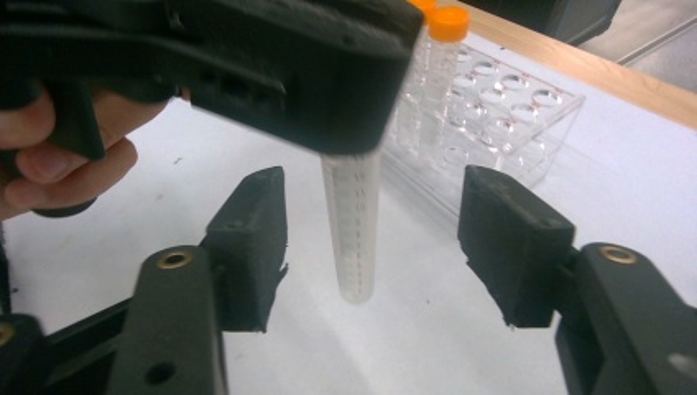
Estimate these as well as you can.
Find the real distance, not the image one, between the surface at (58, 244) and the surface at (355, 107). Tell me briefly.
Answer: roughly 287 mm
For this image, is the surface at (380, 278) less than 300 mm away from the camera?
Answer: yes
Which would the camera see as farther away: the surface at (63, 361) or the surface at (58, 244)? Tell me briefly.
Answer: Probably the surface at (58, 244).
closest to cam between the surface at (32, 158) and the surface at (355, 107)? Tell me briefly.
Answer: The surface at (355, 107), it seems.
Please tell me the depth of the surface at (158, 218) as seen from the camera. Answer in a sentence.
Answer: The camera is 265 mm from the surface at (158, 218).
